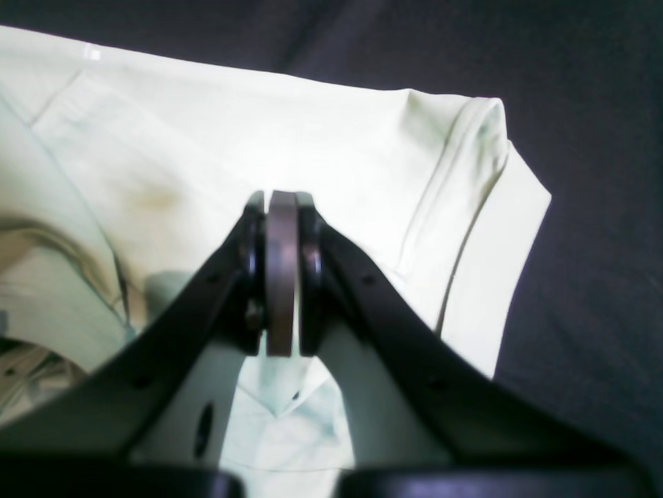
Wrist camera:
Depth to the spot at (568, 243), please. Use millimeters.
Approximately 244 mm.
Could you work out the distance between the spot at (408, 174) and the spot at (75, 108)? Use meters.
Approximately 0.175 m.
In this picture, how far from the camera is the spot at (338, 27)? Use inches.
Approximately 7.7 in.
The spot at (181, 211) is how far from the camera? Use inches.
Approximately 7.5 in.
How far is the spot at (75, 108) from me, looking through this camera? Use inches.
Approximately 6.8 in.
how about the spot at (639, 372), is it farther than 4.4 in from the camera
Yes.
